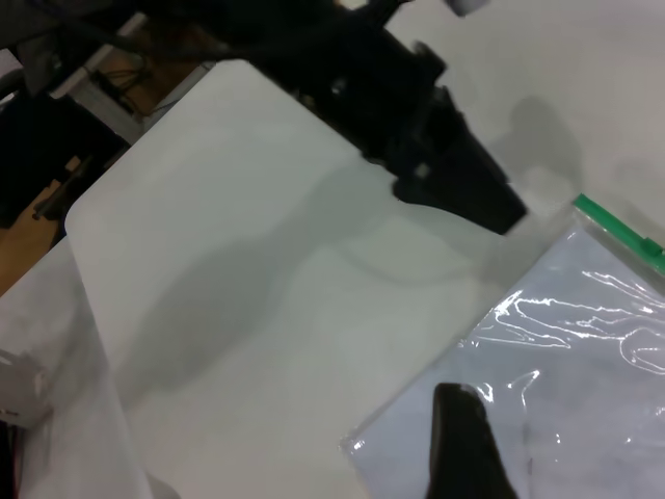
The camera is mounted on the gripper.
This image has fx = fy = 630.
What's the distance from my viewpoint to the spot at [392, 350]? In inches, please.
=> 17.6 in
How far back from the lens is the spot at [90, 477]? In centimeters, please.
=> 59.3 cm
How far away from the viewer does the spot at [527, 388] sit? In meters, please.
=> 0.381 m
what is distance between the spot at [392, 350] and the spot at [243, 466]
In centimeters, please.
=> 14.2 cm
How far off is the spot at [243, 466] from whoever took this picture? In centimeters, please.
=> 47.1 cm
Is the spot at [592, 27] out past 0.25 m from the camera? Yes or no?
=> yes
